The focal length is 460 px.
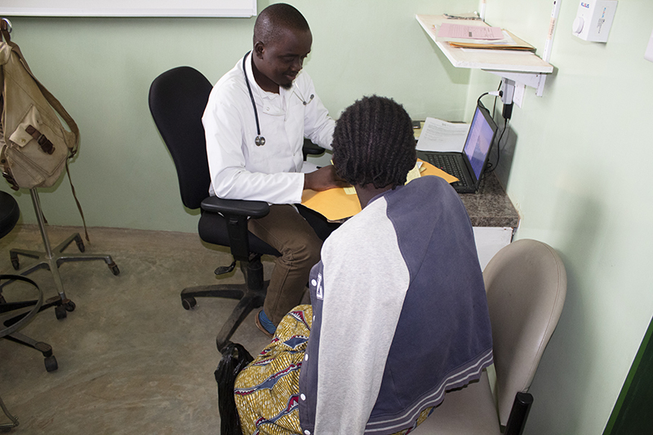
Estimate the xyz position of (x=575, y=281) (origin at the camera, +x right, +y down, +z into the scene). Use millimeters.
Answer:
(601, 155, 1108)

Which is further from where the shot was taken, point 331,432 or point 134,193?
point 134,193

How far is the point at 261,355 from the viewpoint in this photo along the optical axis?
122cm

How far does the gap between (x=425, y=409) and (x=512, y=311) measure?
0.30 m

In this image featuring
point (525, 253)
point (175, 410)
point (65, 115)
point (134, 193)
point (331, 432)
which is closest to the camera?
point (331, 432)

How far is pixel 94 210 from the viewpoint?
8.91 feet

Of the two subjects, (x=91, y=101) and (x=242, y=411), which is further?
(x=91, y=101)

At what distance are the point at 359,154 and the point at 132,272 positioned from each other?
1922 millimetres

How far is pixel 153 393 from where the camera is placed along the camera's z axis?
5.84ft

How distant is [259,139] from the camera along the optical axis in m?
1.75

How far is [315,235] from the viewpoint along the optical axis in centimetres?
177

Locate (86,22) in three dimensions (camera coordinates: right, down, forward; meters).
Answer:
(-1.16, -0.94, 2.23)

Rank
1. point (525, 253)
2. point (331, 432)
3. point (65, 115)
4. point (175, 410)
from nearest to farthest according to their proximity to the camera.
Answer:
1. point (331, 432)
2. point (525, 253)
3. point (175, 410)
4. point (65, 115)

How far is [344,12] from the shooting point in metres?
2.11

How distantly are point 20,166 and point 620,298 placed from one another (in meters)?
2.12

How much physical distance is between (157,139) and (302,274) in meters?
1.28

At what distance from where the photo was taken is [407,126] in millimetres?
974

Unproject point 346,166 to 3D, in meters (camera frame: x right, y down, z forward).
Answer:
(0.04, -0.11, 0.99)

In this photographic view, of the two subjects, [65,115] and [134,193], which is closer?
[65,115]

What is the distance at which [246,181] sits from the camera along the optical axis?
5.25 feet

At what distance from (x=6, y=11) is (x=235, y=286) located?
170 cm

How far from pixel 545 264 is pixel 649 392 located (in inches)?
11.8

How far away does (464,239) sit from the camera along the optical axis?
931 mm
